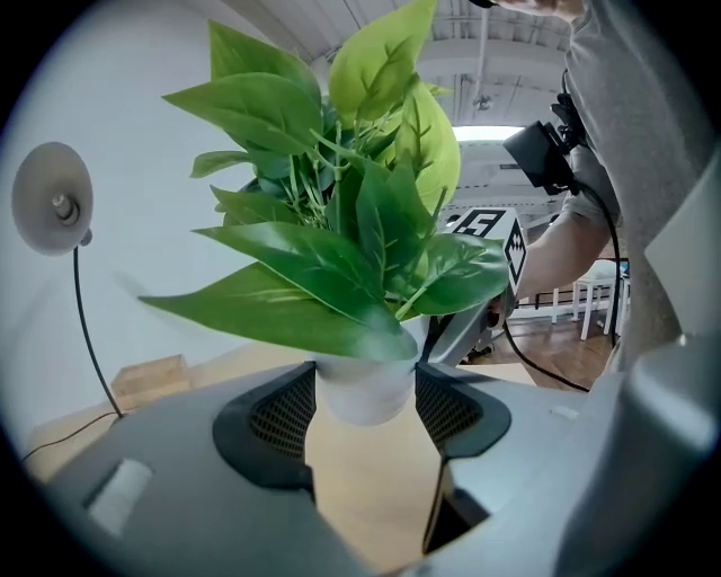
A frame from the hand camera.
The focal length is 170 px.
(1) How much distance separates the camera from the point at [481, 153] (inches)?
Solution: 72.8 inches
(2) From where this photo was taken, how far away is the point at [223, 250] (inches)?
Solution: 21.7 inches
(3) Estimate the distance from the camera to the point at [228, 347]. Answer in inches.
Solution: 21.4 inches
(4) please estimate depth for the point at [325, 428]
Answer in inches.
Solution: 9.7 inches
